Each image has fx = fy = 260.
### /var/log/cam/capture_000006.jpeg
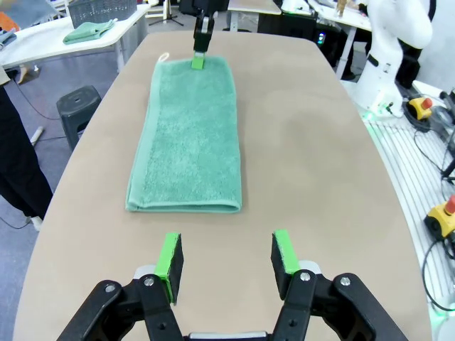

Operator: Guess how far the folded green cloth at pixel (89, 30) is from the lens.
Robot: 29.9 inches.
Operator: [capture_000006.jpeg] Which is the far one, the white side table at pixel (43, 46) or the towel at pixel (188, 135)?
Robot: The white side table.
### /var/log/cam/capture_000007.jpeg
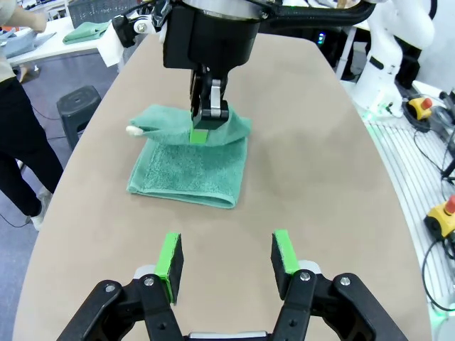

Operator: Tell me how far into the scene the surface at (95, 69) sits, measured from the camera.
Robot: 92.6 inches.
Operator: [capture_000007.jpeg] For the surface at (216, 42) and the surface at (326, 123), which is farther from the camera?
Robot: The surface at (326, 123).
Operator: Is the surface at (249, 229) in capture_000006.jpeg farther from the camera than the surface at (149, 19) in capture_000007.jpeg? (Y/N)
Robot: Y.
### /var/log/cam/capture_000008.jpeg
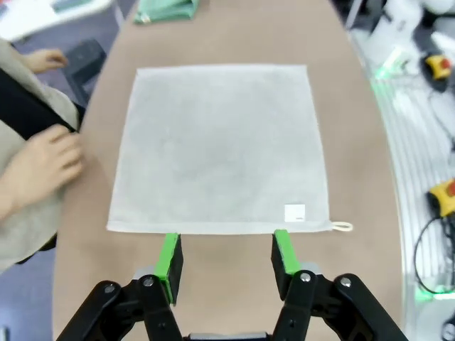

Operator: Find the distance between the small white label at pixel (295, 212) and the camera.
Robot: 15.3 inches.
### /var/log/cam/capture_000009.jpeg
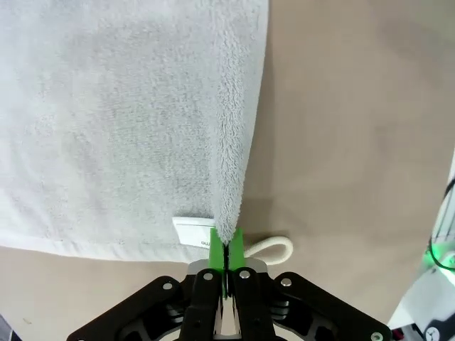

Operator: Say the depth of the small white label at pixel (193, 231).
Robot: 6.8 inches.
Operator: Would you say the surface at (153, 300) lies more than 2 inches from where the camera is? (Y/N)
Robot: Y.
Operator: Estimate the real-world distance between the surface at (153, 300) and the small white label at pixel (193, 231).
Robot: 3.3 inches.
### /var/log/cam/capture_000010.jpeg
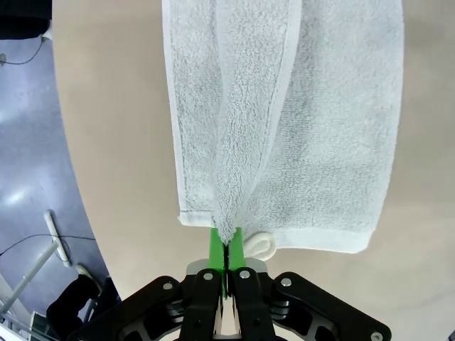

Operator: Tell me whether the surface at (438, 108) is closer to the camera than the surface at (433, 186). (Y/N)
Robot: Y.
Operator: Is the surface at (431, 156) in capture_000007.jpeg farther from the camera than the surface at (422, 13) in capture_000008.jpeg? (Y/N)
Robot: Y.
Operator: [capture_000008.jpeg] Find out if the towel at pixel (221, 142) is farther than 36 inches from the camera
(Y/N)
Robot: N.
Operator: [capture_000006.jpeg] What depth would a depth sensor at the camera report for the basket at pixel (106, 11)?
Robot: 35.0 inches.
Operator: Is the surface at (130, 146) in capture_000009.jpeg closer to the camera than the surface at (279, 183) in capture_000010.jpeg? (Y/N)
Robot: Y.
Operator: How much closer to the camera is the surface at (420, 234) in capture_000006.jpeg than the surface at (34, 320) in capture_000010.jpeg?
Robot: 54.7 inches.
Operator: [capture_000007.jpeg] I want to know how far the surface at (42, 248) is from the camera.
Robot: 12.0 inches.
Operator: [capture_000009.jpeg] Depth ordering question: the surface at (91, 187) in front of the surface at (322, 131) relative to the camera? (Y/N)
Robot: N.
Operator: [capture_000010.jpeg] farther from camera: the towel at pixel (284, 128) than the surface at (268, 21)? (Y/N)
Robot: Y.
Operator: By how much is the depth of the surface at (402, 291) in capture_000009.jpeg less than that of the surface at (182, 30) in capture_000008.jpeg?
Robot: 14.5 inches.
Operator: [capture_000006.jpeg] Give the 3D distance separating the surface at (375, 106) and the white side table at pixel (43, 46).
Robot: 52.9 inches.
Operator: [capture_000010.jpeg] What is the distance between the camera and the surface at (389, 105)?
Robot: 6.2 inches.
